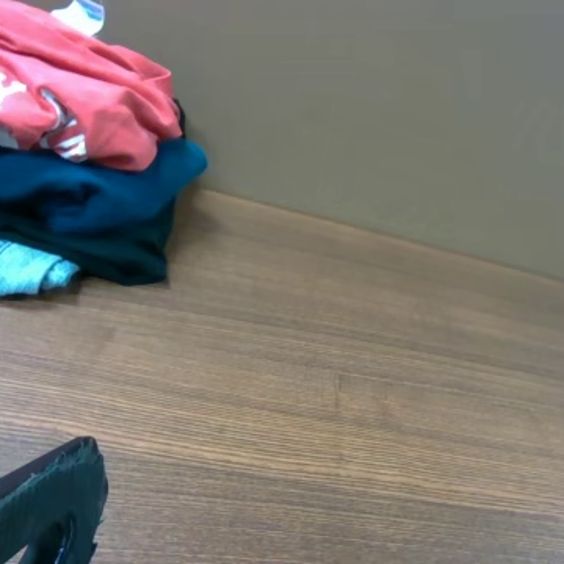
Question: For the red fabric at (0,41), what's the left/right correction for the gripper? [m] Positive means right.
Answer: -0.246

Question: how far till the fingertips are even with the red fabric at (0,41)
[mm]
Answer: 316

